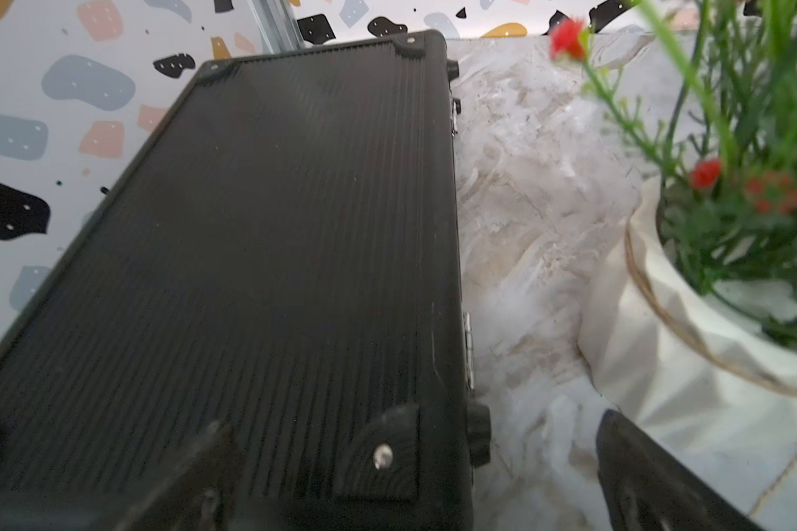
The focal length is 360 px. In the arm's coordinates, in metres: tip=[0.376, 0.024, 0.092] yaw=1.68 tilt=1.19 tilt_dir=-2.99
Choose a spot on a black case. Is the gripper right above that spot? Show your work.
Black case: pixel (245, 257)
Spot straight below the gripper: (423, 446)
Offset right in the picture: about -0.080 m
Offset up in the picture: about 0.074 m
Picture right, in the arm's axes = (cos(yaw), sin(yaw)) = (cos(1.68), sin(1.68)) = (-0.109, 0.994)
Picture up, in the arm's axes = (-sin(yaw), cos(yaw)) = (-0.994, -0.109)
Move = offset right * picture right + offset up * picture up = -0.080 * (-0.109, 0.994) + 0.074 * (-0.994, -0.109) = (-0.065, -0.088) m
Target = tip + move = (0.376, 0.024) + (-0.065, -0.088) = (0.311, -0.064) m
Distance to move = sqrt((-0.065)^2 + (-0.088)^2) = 0.109 m
Lined up (within 0.02 m)? 0.109 >= 0.02, so no
